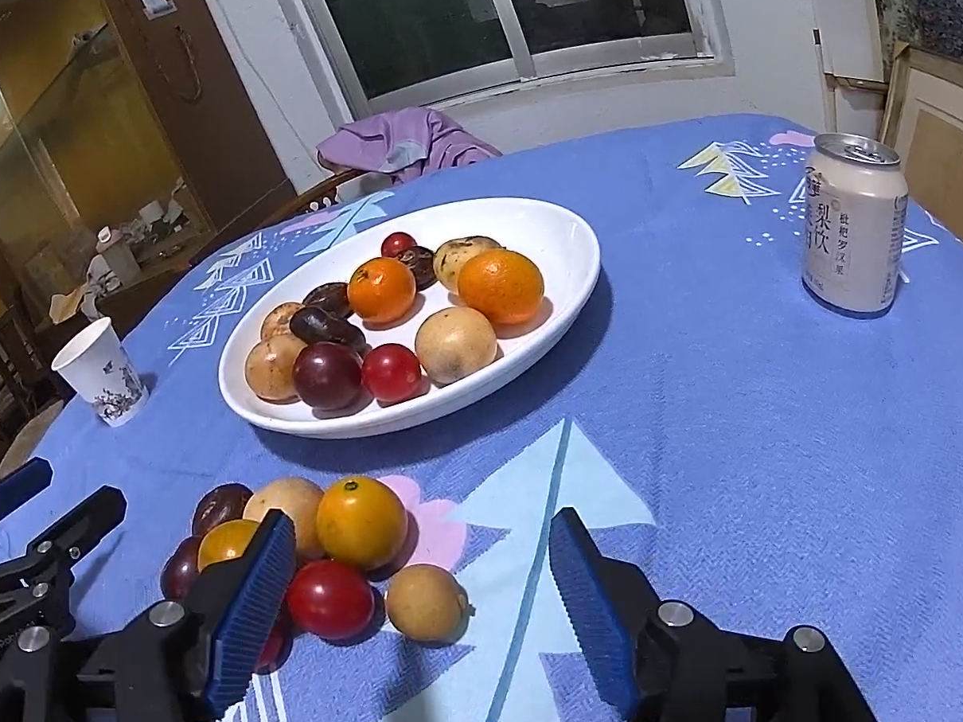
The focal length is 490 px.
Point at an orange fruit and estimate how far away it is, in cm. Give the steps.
Pixel: (361, 521)
Edge pixels: (318, 504), (406, 541)
Size in pixels = √((406 - 318)² + (541 - 504)²) = 95 px
True size ≈ 3.7 cm
Distance = focal length × true size / size in pixels = 490 × 3.7 / 95 = 19.1 cm
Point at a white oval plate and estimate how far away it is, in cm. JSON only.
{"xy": [422, 419], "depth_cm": 22.4}
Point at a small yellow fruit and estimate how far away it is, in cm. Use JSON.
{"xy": [426, 602], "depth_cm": 15.6}
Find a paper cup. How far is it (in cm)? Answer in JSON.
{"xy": [103, 366], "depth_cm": 36.1}
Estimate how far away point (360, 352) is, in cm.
30.0
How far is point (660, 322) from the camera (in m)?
0.248
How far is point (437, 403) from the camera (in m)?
0.209
